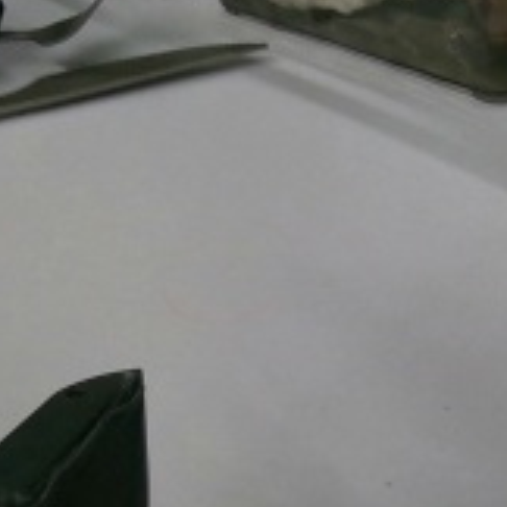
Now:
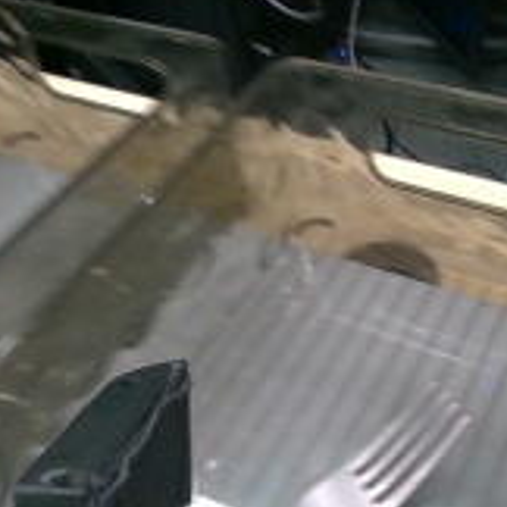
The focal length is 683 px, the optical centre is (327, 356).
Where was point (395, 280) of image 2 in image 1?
out of view
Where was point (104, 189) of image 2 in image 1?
out of view
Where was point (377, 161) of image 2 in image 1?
out of view
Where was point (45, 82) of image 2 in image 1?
out of view
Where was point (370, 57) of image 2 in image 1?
out of view
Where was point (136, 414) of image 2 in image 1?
on the gripper
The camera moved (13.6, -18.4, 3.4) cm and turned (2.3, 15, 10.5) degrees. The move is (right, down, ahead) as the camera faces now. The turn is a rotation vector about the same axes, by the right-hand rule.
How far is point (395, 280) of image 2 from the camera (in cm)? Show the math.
Same point in image 1: out of view, so can't triangulate
Estimated depth ~ 28.0 cm
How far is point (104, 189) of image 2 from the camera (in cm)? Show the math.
Same point in image 1: out of view, so can't triangulate
Estimated depth ~ 22.8 cm
